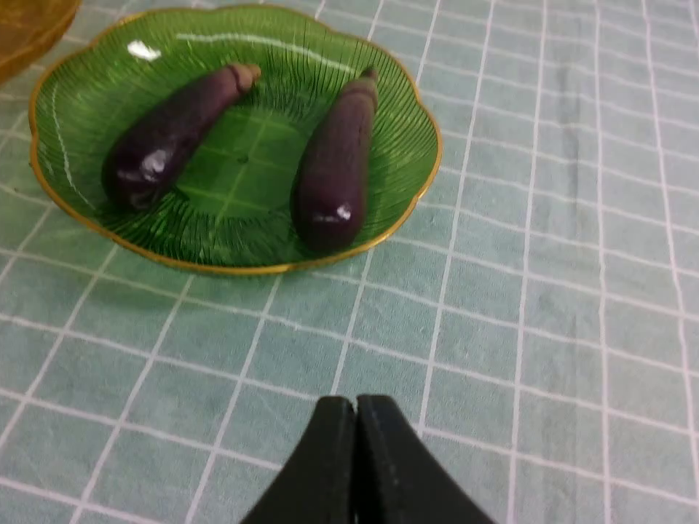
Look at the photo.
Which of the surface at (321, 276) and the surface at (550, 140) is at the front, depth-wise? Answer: the surface at (321, 276)
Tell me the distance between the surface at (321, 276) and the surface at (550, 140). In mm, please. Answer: 224 mm
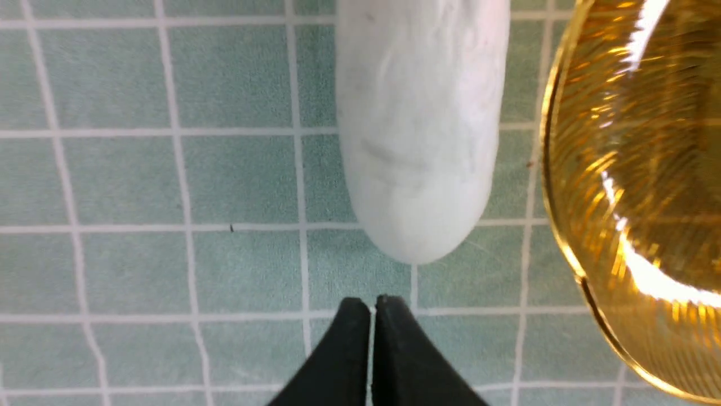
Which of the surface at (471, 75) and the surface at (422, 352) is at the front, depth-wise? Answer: the surface at (422, 352)
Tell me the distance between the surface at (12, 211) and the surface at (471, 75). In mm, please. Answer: 193 mm
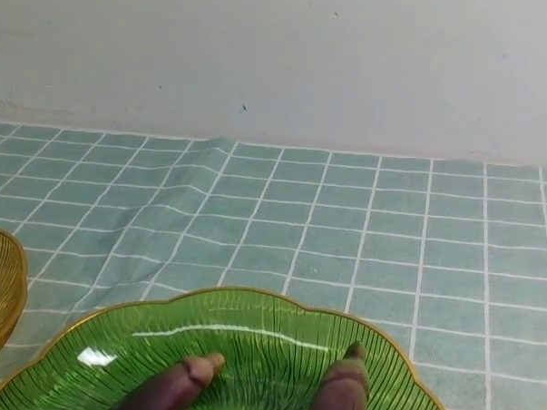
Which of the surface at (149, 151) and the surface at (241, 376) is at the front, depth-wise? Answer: the surface at (241, 376)
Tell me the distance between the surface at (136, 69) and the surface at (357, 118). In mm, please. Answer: 227 mm
